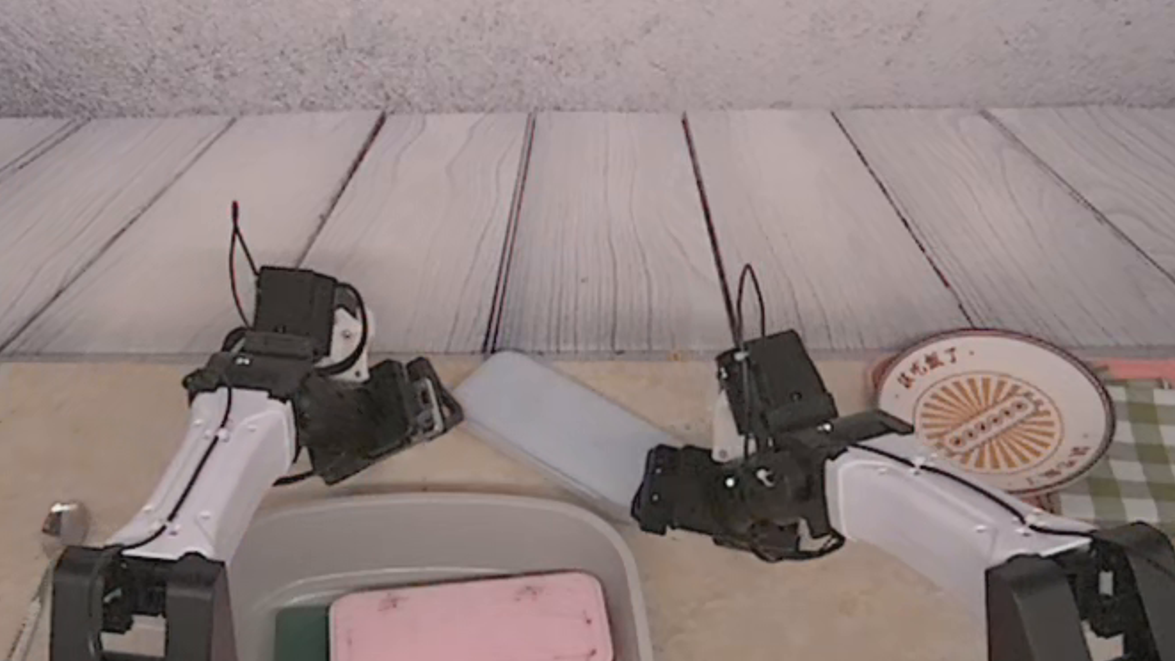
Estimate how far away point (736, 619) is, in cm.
106.1
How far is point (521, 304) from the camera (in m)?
1.224
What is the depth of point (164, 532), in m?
0.749
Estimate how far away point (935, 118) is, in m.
1.084
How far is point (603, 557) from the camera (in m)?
0.987
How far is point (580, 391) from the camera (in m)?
1.191
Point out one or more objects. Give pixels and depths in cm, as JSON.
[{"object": "green checkered cloth", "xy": [1170, 459], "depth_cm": 114.3}]
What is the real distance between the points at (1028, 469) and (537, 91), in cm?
51.4
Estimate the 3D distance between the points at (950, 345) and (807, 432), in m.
0.442
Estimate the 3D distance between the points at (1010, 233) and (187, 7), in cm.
71.7
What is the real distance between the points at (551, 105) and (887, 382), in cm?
39.1
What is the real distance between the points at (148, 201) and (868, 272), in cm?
63.4
